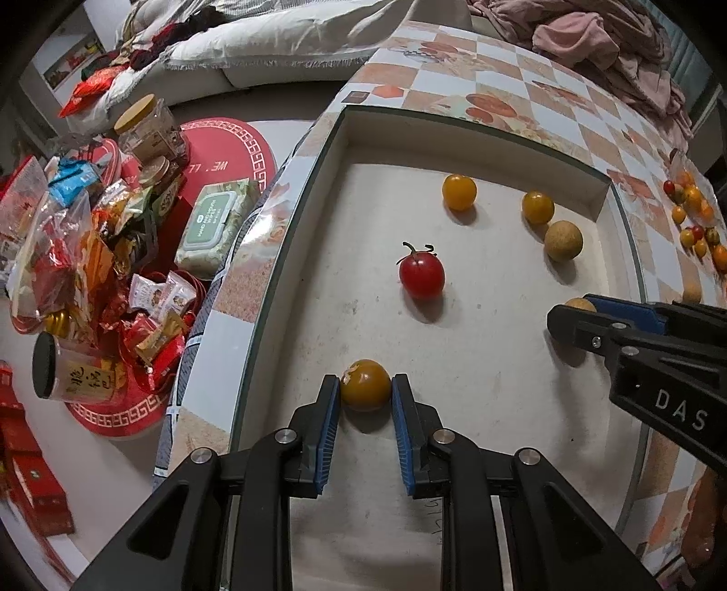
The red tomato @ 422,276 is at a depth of 5 inches.
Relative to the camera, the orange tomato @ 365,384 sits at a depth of 4 inches.
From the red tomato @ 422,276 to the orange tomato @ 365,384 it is 2 inches.
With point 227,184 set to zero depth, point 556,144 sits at -6 inches.
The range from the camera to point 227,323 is 6 inches.
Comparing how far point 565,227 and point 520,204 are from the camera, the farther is point 520,204.
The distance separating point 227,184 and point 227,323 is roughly 12 inches.
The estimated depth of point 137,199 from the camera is 12 inches.
